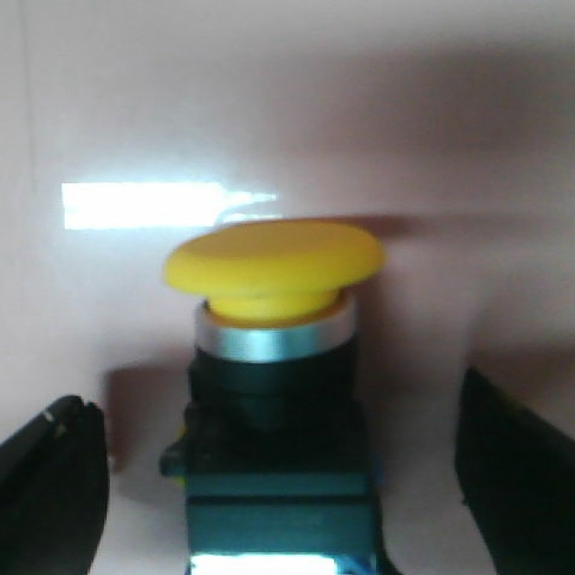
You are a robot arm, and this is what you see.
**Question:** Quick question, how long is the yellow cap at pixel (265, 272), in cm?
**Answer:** approximately 3.6 cm

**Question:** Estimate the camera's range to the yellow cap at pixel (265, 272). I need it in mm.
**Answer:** approximately 91 mm

